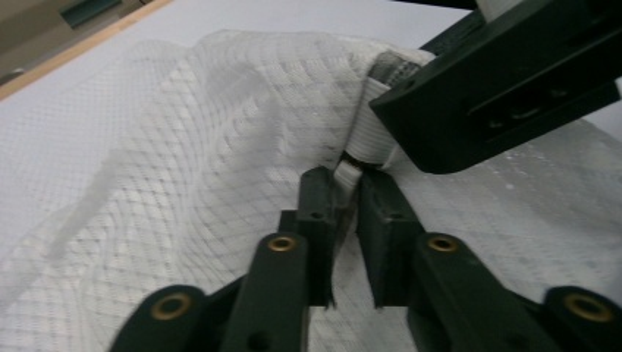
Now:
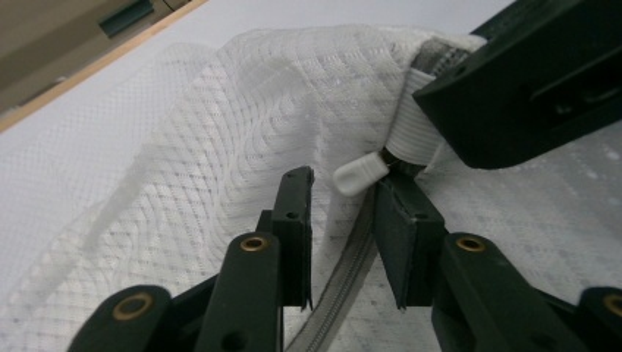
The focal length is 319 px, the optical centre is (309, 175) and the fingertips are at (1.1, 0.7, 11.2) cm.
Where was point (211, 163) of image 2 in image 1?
[181, 167]
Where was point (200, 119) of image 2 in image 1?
[169, 123]
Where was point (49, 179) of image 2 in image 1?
[6, 180]
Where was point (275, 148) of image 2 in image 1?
[237, 150]
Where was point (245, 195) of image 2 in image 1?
[216, 197]
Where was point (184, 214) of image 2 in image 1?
[153, 219]
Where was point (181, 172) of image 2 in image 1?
[150, 176]
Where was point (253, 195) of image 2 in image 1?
[223, 199]
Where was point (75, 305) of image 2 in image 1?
[39, 315]
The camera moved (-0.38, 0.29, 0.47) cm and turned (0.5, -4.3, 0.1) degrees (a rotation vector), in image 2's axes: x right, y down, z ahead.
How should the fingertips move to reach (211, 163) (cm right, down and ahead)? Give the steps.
Same point in image 1: (181, 167)
Lens distortion: small
With the camera's turn undone = (181, 167) rotated by (-0.5, 4.3, -0.1) degrees = (208, 170)
Shift in y = 170 - 163 = 7 px, too small to triangulate
Depth ≈ 15.3 cm
Right of the camera = (x - centre x) * depth / focal length = (211 - 309) * 15.3 / 319 = -4.7 cm
Down from the camera = (y - centre y) * depth / focal length = (163 - 175) * 15.3 / 319 = -0.6 cm
Offset = (right, down, depth) - fingertips = (-4.7, -0.6, 15.3) - (1.1, 0.7, 11.2) = (-5.8, -1.3, 4.1) cm
Between the fingers? no
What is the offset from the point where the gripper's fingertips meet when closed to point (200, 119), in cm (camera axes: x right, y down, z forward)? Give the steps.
Same point in image 1: (169, 123)
Lens distortion: small
With the camera's turn undone = (169, 123) rotated by (-0.5, 4.3, -0.1) degrees = (197, 128)
Shift in y = 128 - 119 = 9 px, too small to triangulate
Depth ≈ 15.5 cm
Right of the camera = (x - centre x) * depth / focal length = (200 - 309) * 15.5 / 319 = -5.3 cm
Down from the camera = (y - centre y) * depth / focal length = (119 - 175) * 15.5 / 319 = -2.7 cm
Offset = (right, down, depth) - fingertips = (-5.3, -2.7, 15.5) - (1.1, 0.7, 11.2) = (-6.4, -3.4, 4.3) cm
Between the fingers? no
